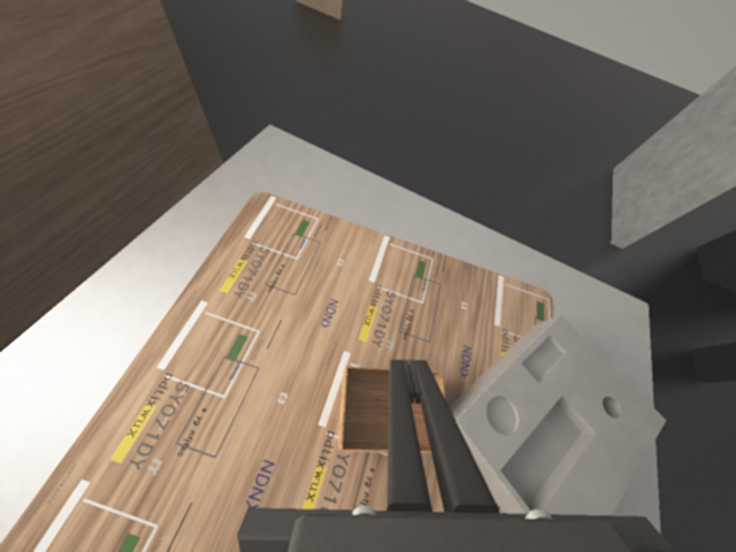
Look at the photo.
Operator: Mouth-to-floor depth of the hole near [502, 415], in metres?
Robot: 0.004
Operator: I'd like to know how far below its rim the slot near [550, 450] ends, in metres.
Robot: 0.016
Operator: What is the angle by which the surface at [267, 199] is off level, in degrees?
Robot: 0
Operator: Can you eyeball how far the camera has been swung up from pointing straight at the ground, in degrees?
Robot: 28
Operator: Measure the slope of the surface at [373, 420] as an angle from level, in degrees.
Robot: 0
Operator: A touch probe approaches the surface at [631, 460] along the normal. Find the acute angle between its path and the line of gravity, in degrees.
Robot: 0
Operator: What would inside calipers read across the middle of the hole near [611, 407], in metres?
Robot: 0.020
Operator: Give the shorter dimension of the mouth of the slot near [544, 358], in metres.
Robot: 0.024
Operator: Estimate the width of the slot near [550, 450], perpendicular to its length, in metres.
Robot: 0.040
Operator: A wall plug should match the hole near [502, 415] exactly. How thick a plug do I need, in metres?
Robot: 0.032
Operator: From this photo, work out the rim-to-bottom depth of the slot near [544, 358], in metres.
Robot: 0.006
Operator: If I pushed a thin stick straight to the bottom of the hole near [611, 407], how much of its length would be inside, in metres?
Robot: 0.015
